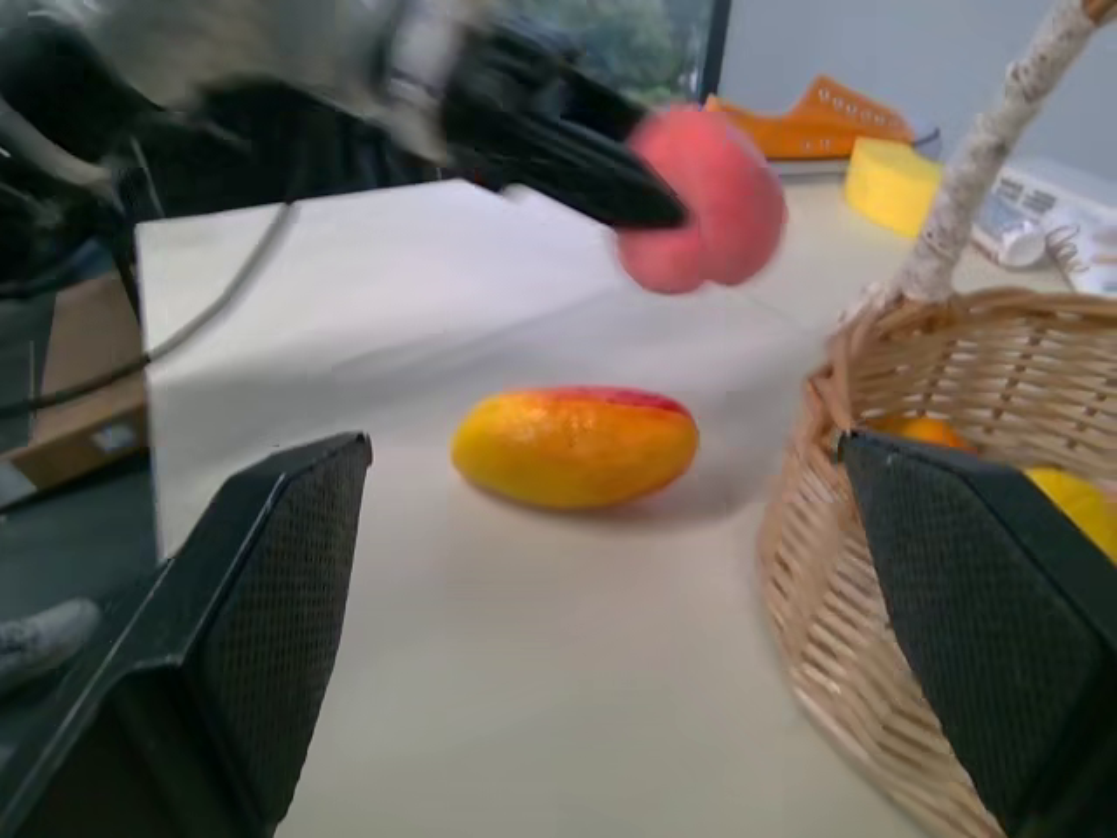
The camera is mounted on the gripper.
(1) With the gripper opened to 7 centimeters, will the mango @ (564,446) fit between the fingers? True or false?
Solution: true
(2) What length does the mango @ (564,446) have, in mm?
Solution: 104
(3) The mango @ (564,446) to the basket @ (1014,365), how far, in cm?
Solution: 20
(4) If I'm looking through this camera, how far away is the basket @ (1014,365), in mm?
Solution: 297
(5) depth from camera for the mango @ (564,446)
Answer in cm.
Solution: 28
